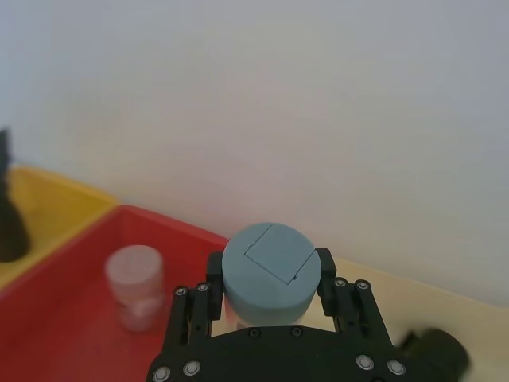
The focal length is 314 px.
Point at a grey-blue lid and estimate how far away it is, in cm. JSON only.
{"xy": [266, 271], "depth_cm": 15.1}
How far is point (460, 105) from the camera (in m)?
0.271
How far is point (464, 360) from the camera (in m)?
0.315
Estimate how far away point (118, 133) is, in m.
0.455
